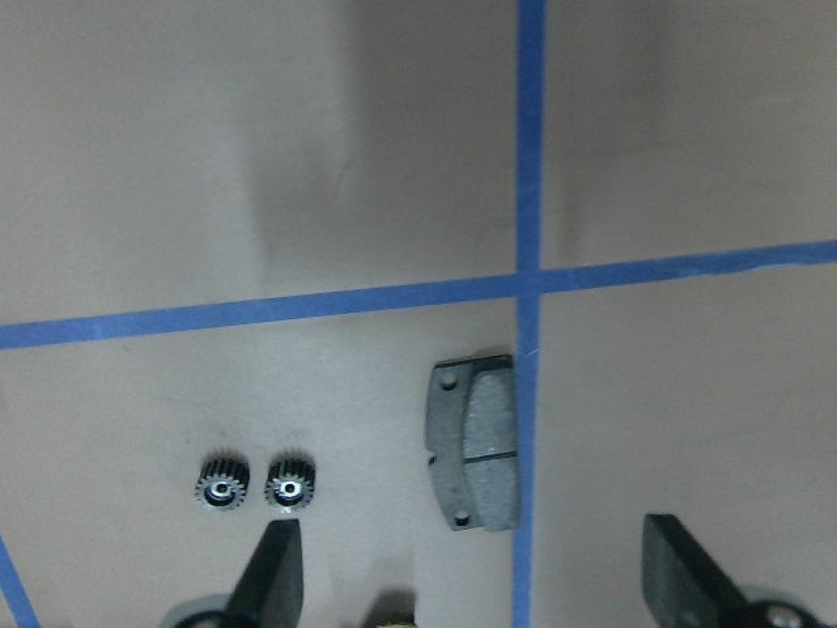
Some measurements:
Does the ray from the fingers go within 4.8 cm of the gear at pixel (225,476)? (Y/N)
N
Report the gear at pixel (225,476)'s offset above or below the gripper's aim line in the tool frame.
down by 2 cm
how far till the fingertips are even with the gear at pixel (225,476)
10 cm
